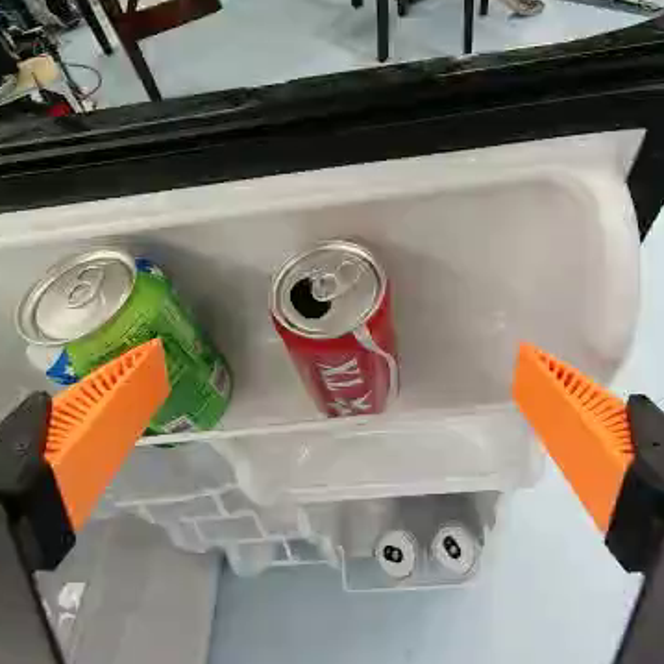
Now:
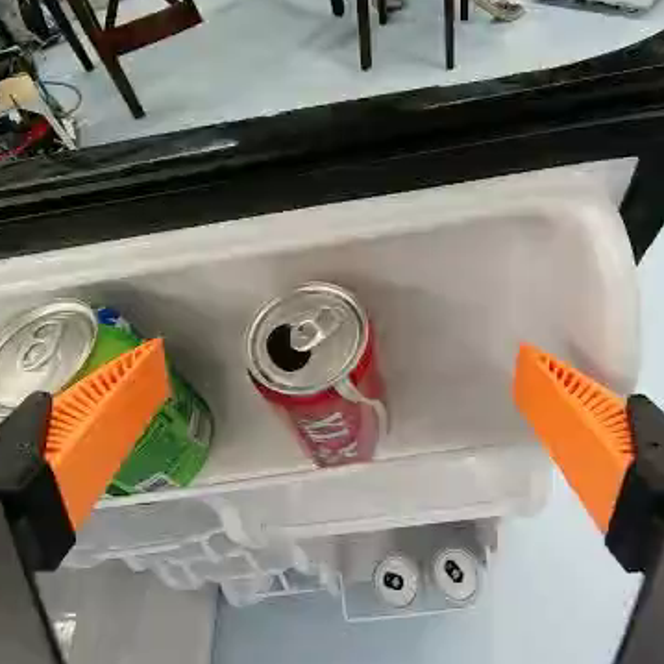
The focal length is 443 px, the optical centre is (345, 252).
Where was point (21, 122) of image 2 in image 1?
[42, 102]
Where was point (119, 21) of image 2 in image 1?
[140, 5]
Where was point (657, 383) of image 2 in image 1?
[661, 380]
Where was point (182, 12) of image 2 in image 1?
out of view
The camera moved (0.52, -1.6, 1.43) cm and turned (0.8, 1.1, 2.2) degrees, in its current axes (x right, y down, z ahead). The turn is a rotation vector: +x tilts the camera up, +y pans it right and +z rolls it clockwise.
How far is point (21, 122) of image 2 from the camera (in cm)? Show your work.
Same point in image 1: (42, 102)
Lens distortion: small
With the camera's turn undone = (42, 102) rotated by (-0.8, -1.1, -2.2) degrees = (25, 119)
Shift in x = 25 − 21 = 4 px, too small to triangulate
Estimated depth ≈ 139.1 cm
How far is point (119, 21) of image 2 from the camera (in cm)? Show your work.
Same point in image 1: (140, 5)
Lens distortion: small
With the camera's turn undone = (140, 5) rotated by (-0.8, -1.1, -2.2) degrees = (122, 19)
Shift in x = 122 − 119 = 3 px, too small to triangulate
Estimated depth ≈ 263.4 cm
